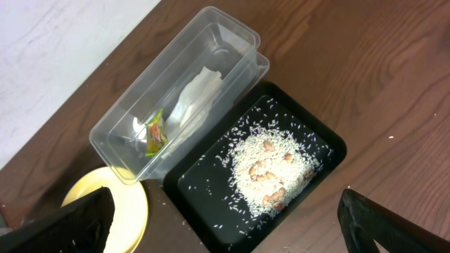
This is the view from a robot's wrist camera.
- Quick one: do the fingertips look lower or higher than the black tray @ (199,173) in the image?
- lower
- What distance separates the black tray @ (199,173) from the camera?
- 42.9 cm
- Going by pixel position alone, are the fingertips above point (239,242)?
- yes
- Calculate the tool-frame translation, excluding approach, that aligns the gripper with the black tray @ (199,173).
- 4.6 cm to the left; 18.9 cm down
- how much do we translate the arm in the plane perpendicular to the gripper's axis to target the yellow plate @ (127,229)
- 18.4 cm to the left; 29.0 cm down
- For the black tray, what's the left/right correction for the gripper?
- 4.6 cm to the left
